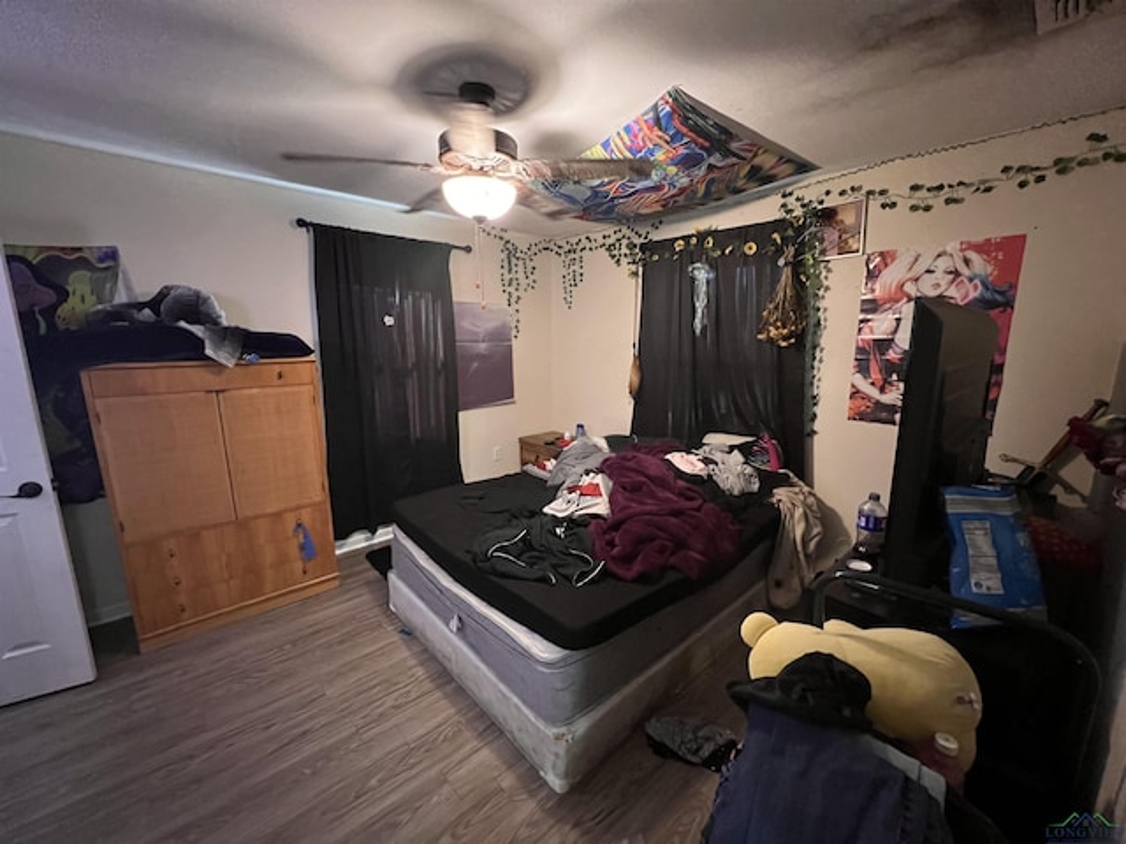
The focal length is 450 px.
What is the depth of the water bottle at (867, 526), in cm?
192.0
